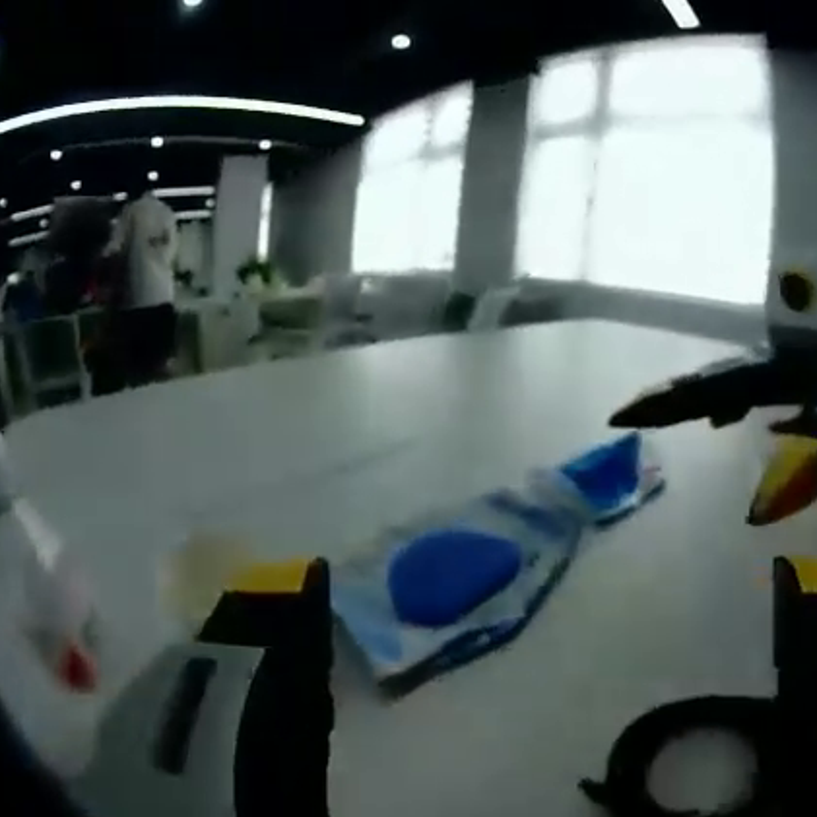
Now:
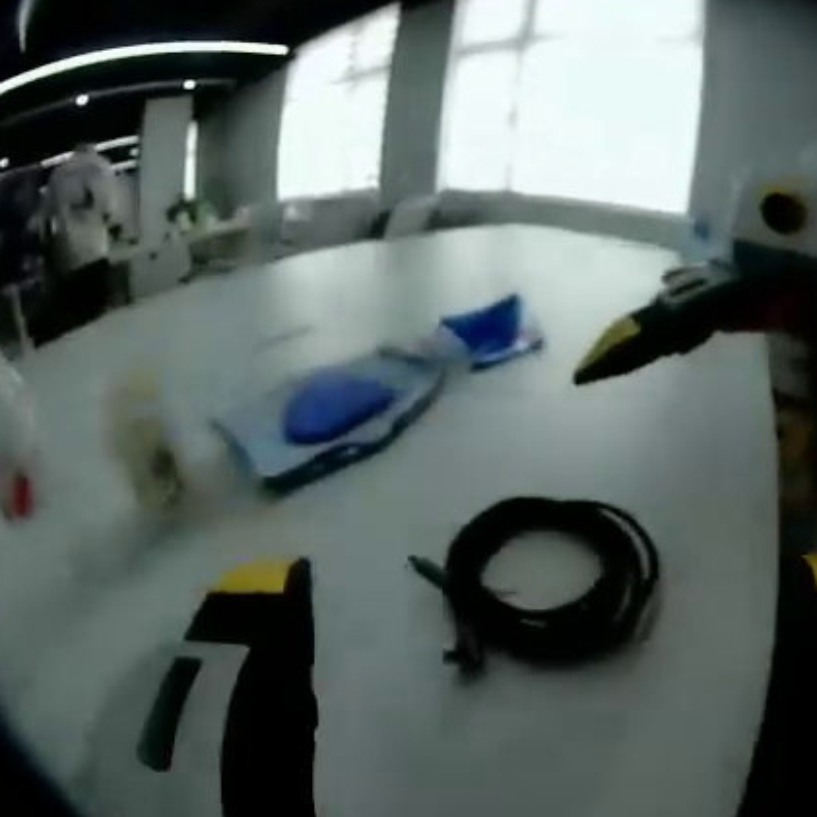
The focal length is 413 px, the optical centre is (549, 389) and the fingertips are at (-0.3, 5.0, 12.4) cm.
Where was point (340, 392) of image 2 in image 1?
[460, 556]
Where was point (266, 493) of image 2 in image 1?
[382, 691]
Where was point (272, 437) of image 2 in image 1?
[384, 613]
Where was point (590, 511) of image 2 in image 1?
[748, 707]
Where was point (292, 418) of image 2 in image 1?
[407, 588]
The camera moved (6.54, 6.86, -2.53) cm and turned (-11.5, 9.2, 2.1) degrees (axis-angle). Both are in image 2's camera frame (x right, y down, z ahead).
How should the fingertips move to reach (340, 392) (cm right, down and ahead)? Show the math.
In image 1: (460, 556)
Lens distortion: too large to triangulate
Estimated depth ≈ 31.9 cm
Right of the camera ≈ -17.7 cm
Down from the camera ≈ 0.3 cm
From the fingertips = (right, down, depth) − fingertips = (-17.7, 0.3, 31.9) − (-0.3, 5.0, 12.4) = (-17.4, -4.7, 19.5) cm
Between the fingers? no
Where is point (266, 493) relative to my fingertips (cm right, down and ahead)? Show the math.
In image 1: (382, 691)
Lens distortion: too large to triangulate
Estimated depth ≈ 21.8 cm
Right of the camera ≈ -18.5 cm
Down from the camera ≈ 6.9 cm
From the fingertips = (right, down, depth) − fingertips = (-18.5, 6.9, 21.8) − (-0.3, 5.0, 12.4) = (-18.2, 1.9, 9.4) cm
Between the fingers? no
